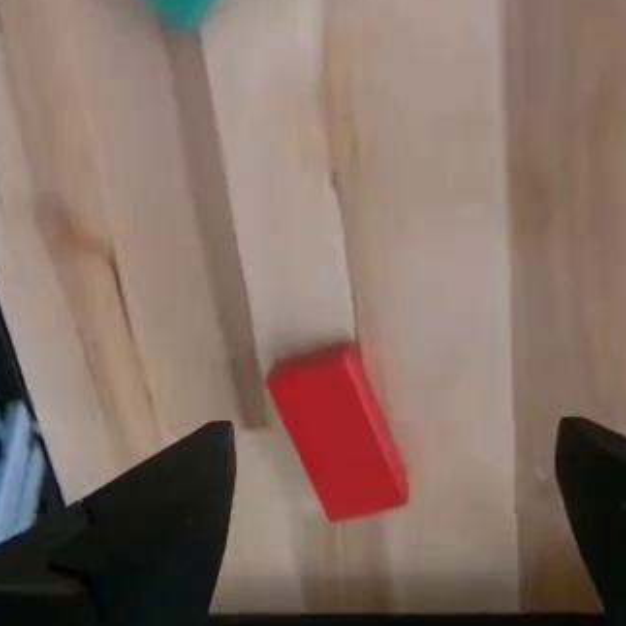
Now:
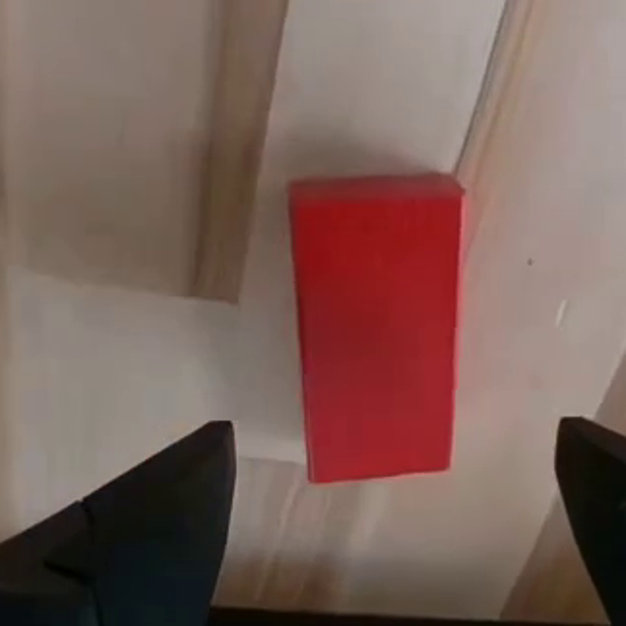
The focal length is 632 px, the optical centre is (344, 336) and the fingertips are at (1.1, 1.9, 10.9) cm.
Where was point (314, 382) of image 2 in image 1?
[309, 464]
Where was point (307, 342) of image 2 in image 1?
[297, 444]
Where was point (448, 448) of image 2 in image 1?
[401, 491]
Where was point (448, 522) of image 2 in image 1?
[448, 542]
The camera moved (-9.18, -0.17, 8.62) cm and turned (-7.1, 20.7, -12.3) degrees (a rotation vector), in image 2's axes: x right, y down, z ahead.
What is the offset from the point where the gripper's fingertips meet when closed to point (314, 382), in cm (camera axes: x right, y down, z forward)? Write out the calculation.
Match in image 1: (309, 464)
Lens distortion: small
Corrected for the turn = (309, 464) rotated by (7.1, -20.7, 12.3) degrees = (47, 355)
Parallax in x = 47 - 314 = -267 px
Pixels from centre = 47 - 344 = -297 px
Depth = (focal length * move right - pixels from centre * move ahead) / parallax = (632 * (-9.18) - (-297) * 8.62) / (-267) = (-5801.76 - (-2560.14)) / (-267) = -3241.62 / (-267) = 12.1 cm
Right of the camera = (x - centre x) * depth / focal length = (314 - 344) * 12.1 / 632 = -0.6 cm
Down from the camera = (y - centre y) * depth / focal length = (382 - 336) * 12.1 / 632 = 0.9 cm
Offset = (right, down, depth) - fingertips = (-0.6, 0.9, 12.1) - (1.1, 1.9, 10.9) = (-1.7, -1.0, 1.2) cm
Between the fingers? maybe
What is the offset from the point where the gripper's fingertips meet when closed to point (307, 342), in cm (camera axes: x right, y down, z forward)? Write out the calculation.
Match in image 1: (297, 444)
Lens distortion: small
Corrected for the turn = (297, 444) rotated by (7.1, -20.7, 12.3) degrees = (37, 332)
Parallax in x = 37 - 307 = -270 px
Pixels from centre = 37 - 344 = -307 px
Depth = (focal length * move right - pixels from centre * move ahead) / parallax = (632 * (-9.18) - (-307) * 8.62) / (-270) = (-5801.76 - (-2646.34)) / (-270) = -3155.42 / (-270) = 11.7 cm
Right of the camera = (x - centre x) * depth / focal length = (307 - 344) * 11.7 / 632 = -0.7 cm
Down from the camera = (y - centre y) * depth / focal length = (342 - 336) * 11.7 / 632 = 0.1 cm
Offset = (right, down, depth) - fingertips = (-0.7, 0.1, 11.7) - (1.1, 1.9, 10.9) = (-1.8, -1.8, 0.8) cm
Between the fingers? maybe
